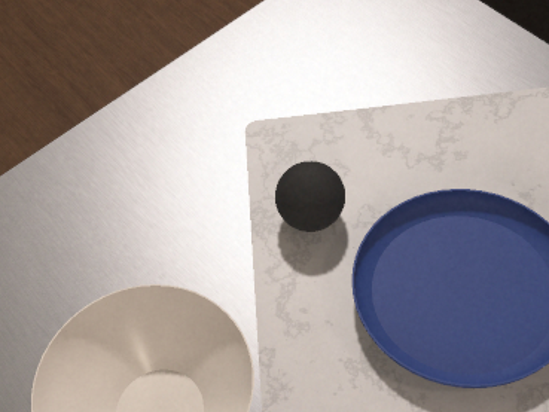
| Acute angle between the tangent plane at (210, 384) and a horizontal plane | 46° |
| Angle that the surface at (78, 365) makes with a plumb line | 38° |
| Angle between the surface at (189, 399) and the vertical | 90° |
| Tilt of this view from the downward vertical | 35° |
